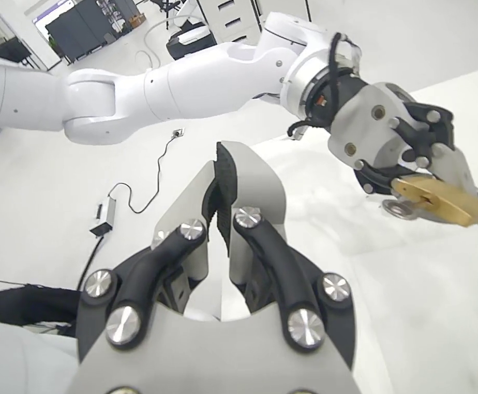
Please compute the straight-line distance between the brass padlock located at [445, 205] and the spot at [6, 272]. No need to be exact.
2.65 m.
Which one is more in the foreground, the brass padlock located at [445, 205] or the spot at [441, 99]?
The brass padlock located at [445, 205].
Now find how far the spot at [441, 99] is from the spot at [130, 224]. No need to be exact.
1.68 m.
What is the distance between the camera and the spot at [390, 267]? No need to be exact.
0.33 m.
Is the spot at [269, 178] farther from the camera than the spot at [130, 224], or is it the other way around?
The spot at [130, 224].
